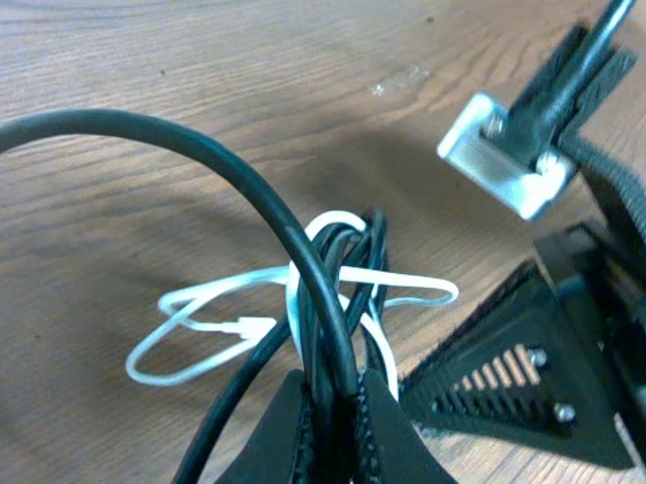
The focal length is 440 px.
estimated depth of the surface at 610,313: 13 centimetres
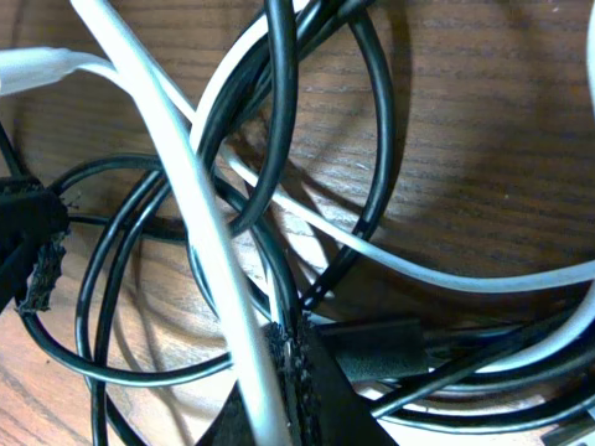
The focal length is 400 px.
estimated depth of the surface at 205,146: 10 centimetres
